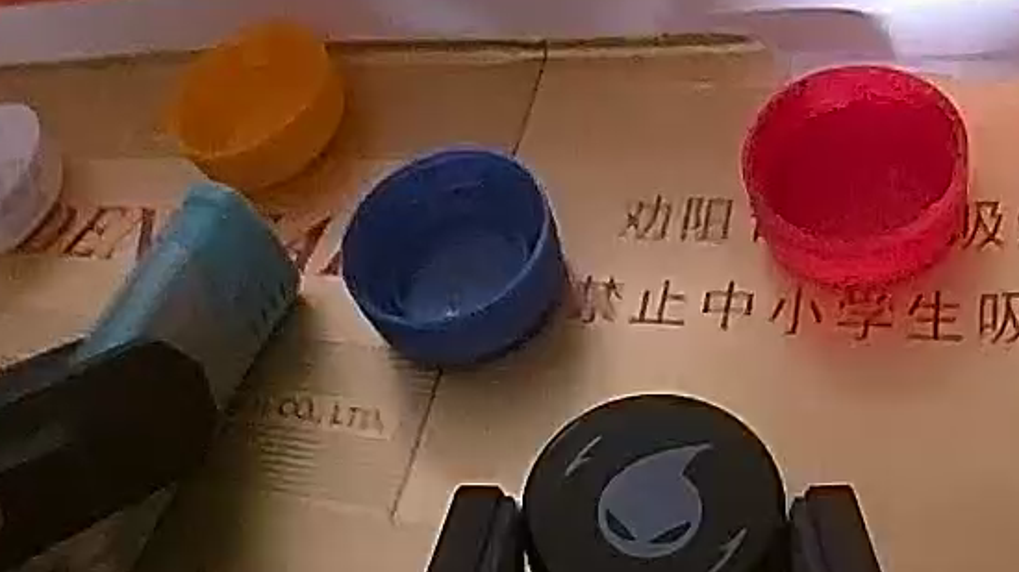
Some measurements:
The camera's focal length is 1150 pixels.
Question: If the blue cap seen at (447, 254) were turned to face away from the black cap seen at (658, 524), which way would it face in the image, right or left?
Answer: left

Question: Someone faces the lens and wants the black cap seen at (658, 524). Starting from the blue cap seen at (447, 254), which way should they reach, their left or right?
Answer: left

